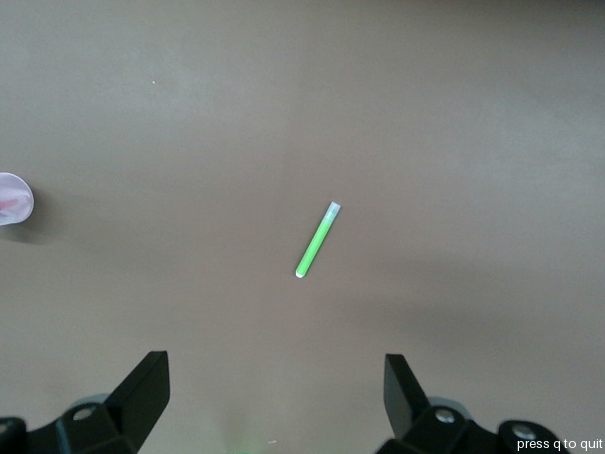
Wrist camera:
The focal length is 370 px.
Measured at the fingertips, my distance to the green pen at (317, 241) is 0.421 meters.
